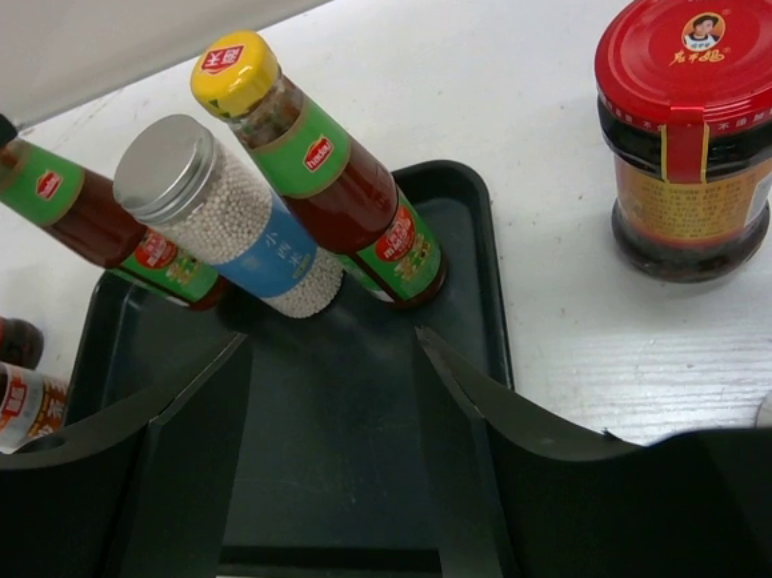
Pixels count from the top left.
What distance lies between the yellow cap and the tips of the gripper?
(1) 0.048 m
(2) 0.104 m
(2) 0.104 m
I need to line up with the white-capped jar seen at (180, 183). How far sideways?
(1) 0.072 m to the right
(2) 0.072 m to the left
(2) 0.072 m to the left
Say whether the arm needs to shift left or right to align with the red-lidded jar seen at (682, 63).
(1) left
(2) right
(2) right
